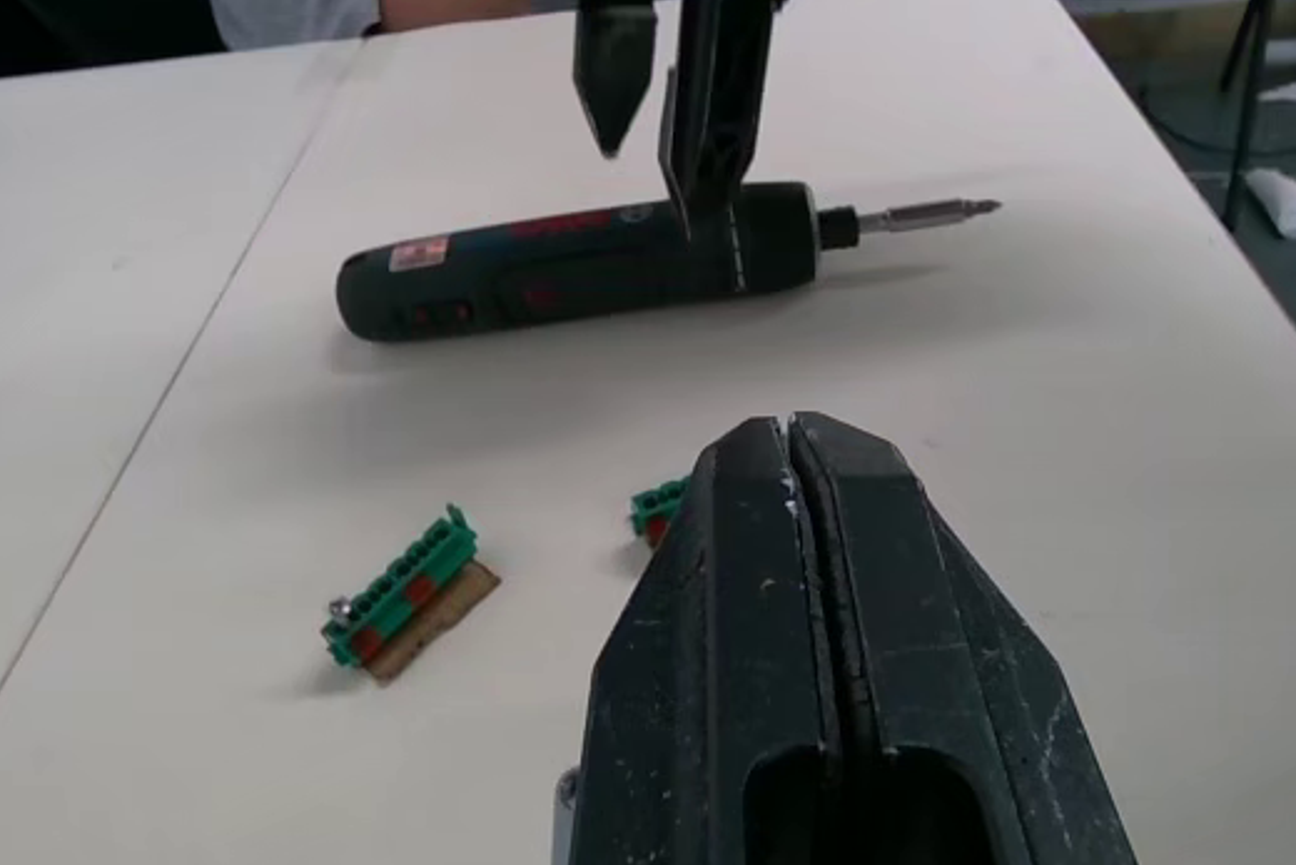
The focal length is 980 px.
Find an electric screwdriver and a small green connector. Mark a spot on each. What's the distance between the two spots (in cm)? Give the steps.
Electric screwdriver: at (626, 258), depth ≈ 32.5 cm
Small green connector: at (649, 502), depth ≈ 26.1 cm
Gap in the image plane ≈ 7.4 cm
Depth gap = 32.5 − 26.1 = 6.4 cm
Total distance = √(gap in the image plane² + depth gap²) = √(7.4² + 6.4²) = 9.8 cm
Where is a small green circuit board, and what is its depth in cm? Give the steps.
Location: (367, 621)
Edge pixels: (331, 651), (464, 523)
Size in the image = √((464 − 331)² + (651 − 523)²) = 185 px
True size ≈ 4.5 cm
Distance from the camera = focal length × true size ÷ size in the image = 980 × 4.5 ÷ 185 = 23.8 cm
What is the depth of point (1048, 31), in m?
0.480
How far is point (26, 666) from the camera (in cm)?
26.7
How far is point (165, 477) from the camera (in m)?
0.316
